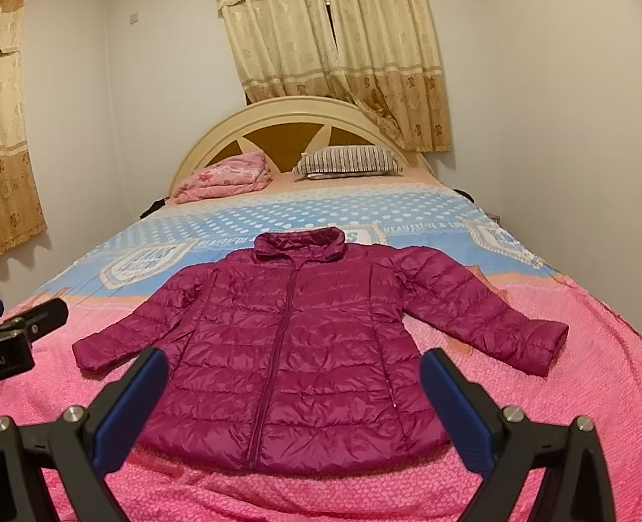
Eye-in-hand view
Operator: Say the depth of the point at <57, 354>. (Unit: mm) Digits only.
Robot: 403
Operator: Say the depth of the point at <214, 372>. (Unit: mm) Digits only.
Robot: 372
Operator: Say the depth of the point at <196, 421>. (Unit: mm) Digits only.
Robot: 296
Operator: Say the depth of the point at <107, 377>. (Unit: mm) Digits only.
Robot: 367
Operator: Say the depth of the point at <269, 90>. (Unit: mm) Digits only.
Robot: 1835
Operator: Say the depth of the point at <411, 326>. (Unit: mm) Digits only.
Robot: 466
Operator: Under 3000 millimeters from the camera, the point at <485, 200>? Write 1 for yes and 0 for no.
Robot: 1
